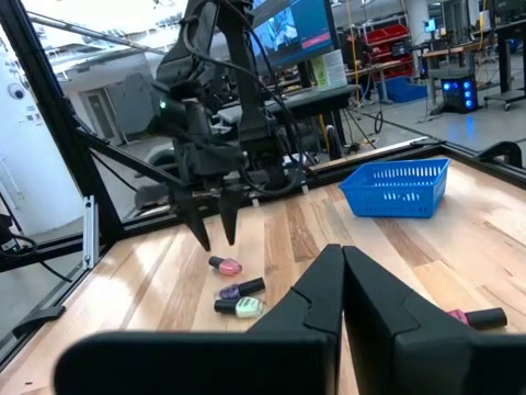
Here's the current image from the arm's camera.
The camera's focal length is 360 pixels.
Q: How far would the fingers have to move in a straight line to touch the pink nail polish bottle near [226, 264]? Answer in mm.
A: 429 millimeters
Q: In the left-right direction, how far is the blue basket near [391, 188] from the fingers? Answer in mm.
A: 109 millimeters to the right
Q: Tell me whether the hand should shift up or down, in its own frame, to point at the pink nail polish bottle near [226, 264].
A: Down
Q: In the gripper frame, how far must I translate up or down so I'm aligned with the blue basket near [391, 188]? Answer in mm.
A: 113 millimeters down
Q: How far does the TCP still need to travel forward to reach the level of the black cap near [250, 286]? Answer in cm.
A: 27.8 centimeters
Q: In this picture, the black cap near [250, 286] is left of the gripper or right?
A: Left
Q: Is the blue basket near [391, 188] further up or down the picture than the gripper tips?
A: Up
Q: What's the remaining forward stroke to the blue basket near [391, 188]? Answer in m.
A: 0.397 meters
